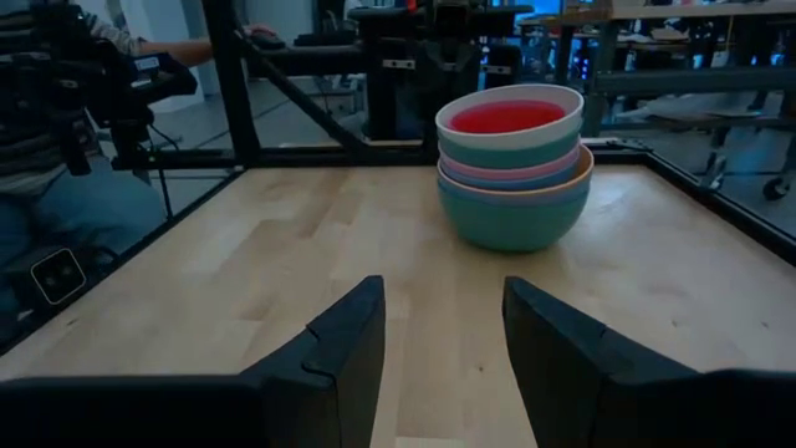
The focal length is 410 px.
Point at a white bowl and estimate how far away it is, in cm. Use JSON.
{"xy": [560, 95], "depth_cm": 43.7}
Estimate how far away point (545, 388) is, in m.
0.079
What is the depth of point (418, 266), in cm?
44.0
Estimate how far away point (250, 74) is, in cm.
69.0
